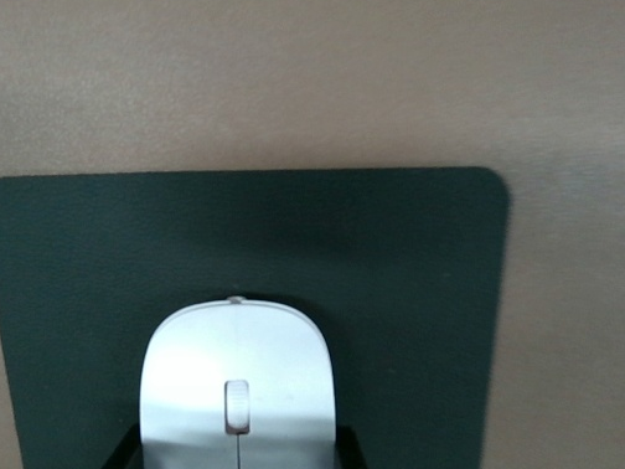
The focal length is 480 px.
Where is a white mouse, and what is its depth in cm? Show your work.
Location: (238, 427)
Edges: (141, 437), (334, 437)
Apparent span = 334 - 141 = 193 px
Real span ≈ 5.6 cm
Distance from the camera = focal length · real span / apparent span = 480 · 5.6 / 193 = 13.9 cm
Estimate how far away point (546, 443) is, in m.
0.17
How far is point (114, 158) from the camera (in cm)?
14.3
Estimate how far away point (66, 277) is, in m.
0.15
